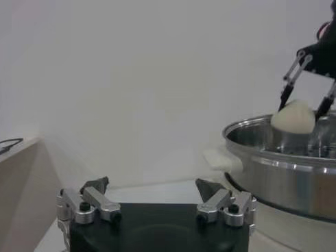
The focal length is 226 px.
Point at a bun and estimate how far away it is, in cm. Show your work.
Position in the image: (293, 116)
Endpoints: (293, 100), (293, 133)
Span in the image = 133 − 100 = 33 px
Physical span ≈ 5.9 cm
Distance from the camera = focal length × physical span / span in the image = 226 × 5.9 / 33 = 40.4 cm
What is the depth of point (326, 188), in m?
0.25
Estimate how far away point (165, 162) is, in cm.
71.1
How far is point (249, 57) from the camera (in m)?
0.63
